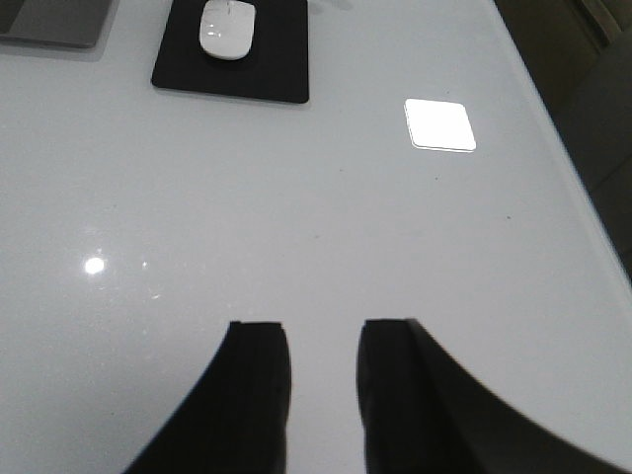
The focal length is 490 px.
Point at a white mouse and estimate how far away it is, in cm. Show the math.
Position in the image: (227, 25)
Endpoints: (201, 25), (251, 33)
Apparent size = sqrt((251 - 201)^2 + (33 - 25)^2) = 51 px
Actual size ≈ 5.6 cm
Distance from the camera = focal length * actual size / apparent size = 490 * 5.6 / 51 = 53.8 cm
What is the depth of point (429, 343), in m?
0.099
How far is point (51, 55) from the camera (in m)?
0.503
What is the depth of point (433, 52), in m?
0.614
